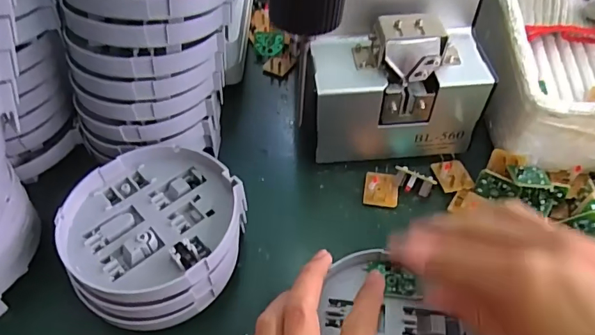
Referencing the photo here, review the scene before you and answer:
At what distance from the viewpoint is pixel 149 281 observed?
262mm

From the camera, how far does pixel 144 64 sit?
0.290m

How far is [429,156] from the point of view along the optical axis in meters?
0.371

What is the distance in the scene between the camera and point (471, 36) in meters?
0.341

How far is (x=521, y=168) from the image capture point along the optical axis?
337mm

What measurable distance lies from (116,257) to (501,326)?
21.0 centimetres

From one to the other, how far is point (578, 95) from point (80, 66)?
0.385 meters

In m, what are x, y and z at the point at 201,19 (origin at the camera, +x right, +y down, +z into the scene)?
(-0.062, -0.097, 0.304)

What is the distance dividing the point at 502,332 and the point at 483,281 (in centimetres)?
2.4

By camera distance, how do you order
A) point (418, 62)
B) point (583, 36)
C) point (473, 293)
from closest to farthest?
point (473, 293)
point (418, 62)
point (583, 36)

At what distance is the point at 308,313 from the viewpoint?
246 millimetres

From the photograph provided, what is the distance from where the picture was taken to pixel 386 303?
28.0 centimetres

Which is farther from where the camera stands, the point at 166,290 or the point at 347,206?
the point at 347,206

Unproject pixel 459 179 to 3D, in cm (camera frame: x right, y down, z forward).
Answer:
(12.1, 0.9, 34.8)

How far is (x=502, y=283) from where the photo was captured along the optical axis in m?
0.214

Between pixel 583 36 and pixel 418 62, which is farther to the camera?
pixel 583 36

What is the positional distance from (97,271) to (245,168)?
144 mm

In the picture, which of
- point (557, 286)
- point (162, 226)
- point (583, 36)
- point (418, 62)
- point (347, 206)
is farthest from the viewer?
point (583, 36)

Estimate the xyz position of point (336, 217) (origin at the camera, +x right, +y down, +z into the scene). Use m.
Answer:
(0.029, 0.037, 0.345)

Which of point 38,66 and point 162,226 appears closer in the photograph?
point 162,226

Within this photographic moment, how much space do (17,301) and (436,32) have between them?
1.071 feet

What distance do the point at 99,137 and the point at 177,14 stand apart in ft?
0.384

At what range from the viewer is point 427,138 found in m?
0.353
